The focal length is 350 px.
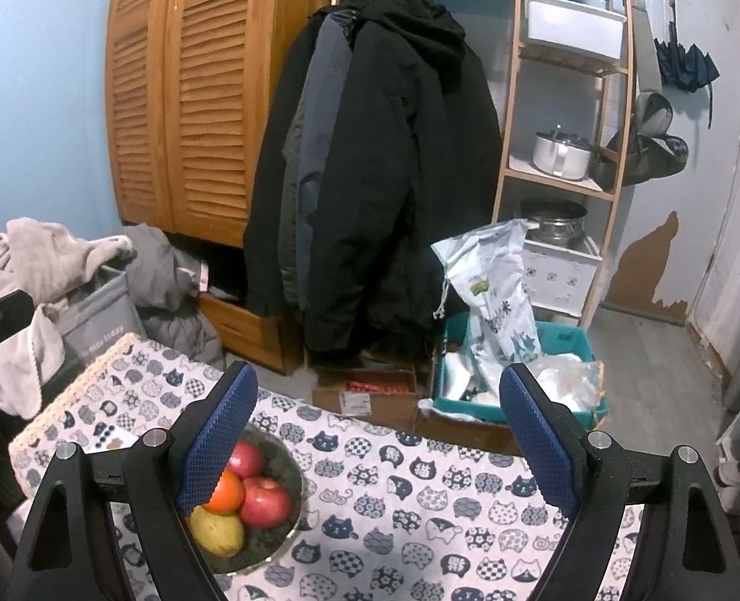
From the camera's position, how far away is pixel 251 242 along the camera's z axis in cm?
74.1

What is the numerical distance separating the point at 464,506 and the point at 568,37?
0.86 m

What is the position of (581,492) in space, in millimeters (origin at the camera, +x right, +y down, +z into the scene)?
(46, 43, 58)

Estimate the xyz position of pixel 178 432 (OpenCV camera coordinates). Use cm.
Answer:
(-4.8, 3.4, 7.3)

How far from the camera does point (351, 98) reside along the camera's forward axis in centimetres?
54.6

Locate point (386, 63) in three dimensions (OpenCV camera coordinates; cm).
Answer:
(2.8, -42.4, 52.0)

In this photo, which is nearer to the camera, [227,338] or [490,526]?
[490,526]

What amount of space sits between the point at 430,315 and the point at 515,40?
65.6 centimetres

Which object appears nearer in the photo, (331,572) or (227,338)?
(331,572)

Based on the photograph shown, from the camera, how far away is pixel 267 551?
0.34 metres

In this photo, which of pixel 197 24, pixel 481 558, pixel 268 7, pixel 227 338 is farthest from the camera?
pixel 227 338

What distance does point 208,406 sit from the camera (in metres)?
0.08

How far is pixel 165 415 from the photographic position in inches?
19.63

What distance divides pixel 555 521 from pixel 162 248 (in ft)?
3.54

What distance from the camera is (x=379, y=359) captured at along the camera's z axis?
1.00 metres

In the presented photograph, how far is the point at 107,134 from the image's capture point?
0.87 metres

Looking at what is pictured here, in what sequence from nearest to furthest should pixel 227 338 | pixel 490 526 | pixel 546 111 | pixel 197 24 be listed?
1. pixel 490 526
2. pixel 197 24
3. pixel 546 111
4. pixel 227 338

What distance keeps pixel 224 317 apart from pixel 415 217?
2.327ft

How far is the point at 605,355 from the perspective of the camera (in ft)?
3.94

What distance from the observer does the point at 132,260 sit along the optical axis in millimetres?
776

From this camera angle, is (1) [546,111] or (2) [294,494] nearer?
(2) [294,494]

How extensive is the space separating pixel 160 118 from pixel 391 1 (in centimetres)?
69.3

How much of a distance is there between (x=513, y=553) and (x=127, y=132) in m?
1.39
